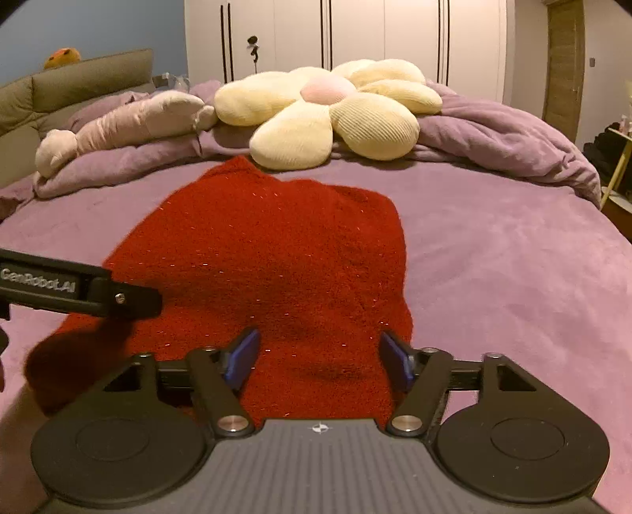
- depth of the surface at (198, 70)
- 1918 millimetres
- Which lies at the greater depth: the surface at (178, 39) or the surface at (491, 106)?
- The surface at (178, 39)
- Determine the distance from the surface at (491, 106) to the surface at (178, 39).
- 2487 millimetres
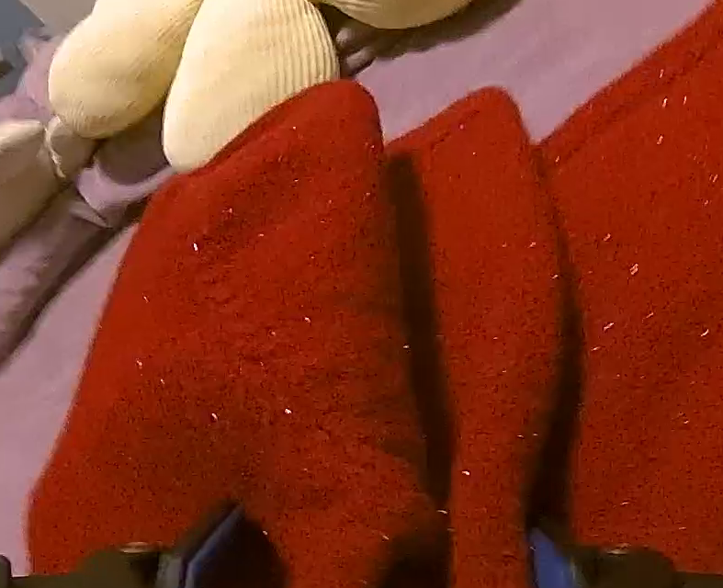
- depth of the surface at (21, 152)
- 623 millimetres
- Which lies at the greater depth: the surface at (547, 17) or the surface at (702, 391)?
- The surface at (547, 17)
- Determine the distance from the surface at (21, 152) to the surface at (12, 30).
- 2001 millimetres
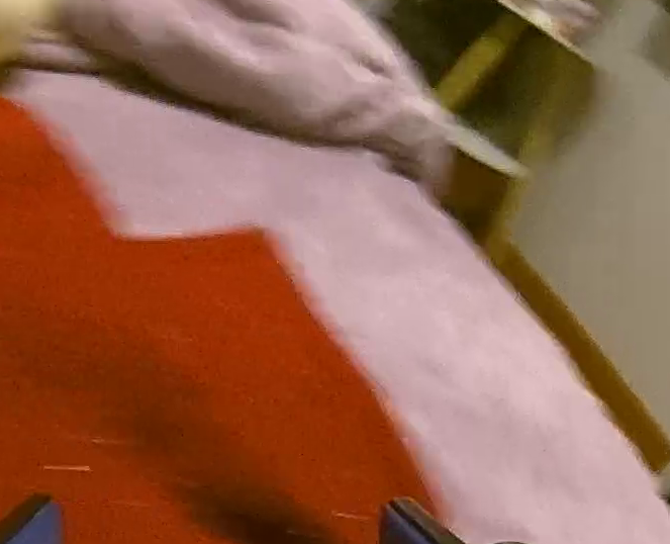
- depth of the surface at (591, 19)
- 1923 millimetres
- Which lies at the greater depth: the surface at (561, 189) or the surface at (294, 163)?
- The surface at (561, 189)
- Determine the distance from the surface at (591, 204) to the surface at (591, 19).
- 522 millimetres
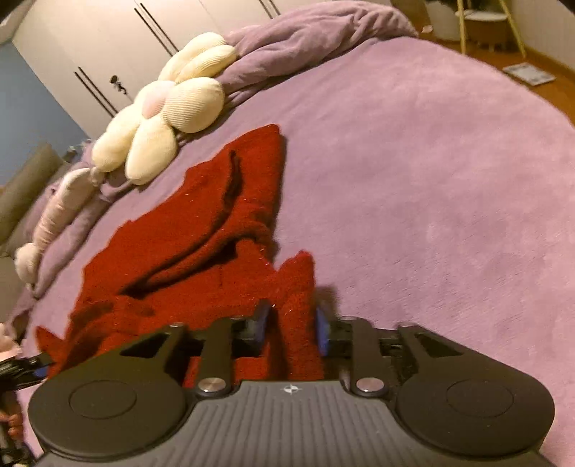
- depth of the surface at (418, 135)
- 218 millimetres
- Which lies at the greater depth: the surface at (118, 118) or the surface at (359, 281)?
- The surface at (118, 118)
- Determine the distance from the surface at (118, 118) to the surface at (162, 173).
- 355 millimetres
